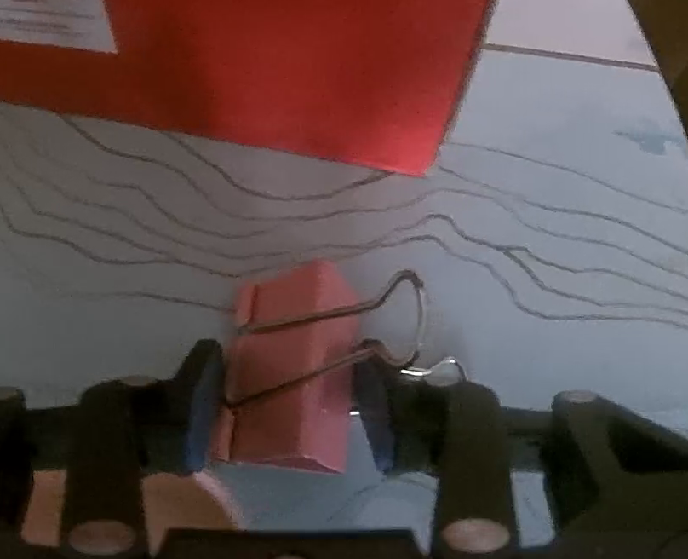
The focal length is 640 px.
What's the spatial distance between the spot at (x=409, y=158) and the spot at (x=47, y=237)?
1) 229mm
2) 112mm
3) 471mm
4) 54mm
=> 2
camera to the spot at (x=515, y=175) distance pls
1) 356mm
2) 202mm
=> 2
Out of the spot at (x=83, y=188) and the spot at (x=521, y=424), which one is the farther away?
1) the spot at (x=83, y=188)
2) the spot at (x=521, y=424)
=> 1
